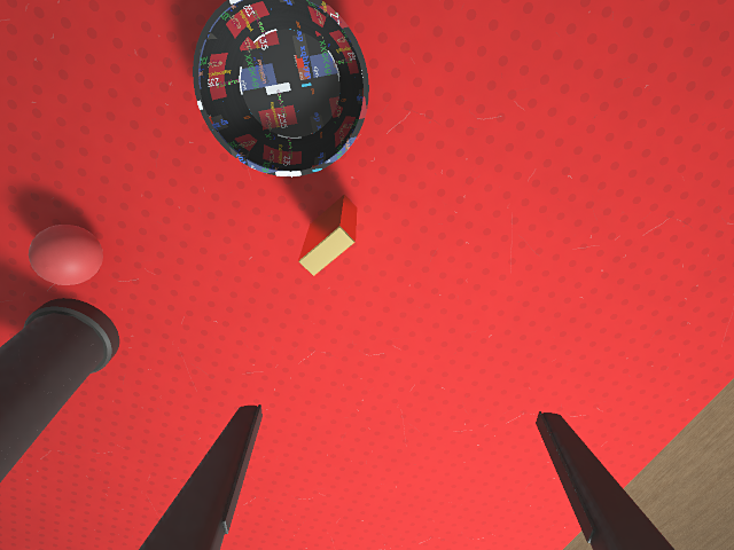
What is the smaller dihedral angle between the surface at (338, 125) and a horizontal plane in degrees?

56°

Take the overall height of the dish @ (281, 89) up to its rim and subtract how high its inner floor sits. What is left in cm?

4 cm

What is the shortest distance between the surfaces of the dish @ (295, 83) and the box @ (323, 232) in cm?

4 cm

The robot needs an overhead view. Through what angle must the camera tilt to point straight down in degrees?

27°

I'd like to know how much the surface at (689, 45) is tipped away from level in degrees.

0°

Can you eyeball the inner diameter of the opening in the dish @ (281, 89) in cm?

12 cm

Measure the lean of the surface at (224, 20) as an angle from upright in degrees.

12°

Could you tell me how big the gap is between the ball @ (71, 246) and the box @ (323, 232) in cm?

20 cm

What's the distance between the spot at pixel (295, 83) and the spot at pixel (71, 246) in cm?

24 cm

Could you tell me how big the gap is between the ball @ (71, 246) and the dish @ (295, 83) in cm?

17 cm

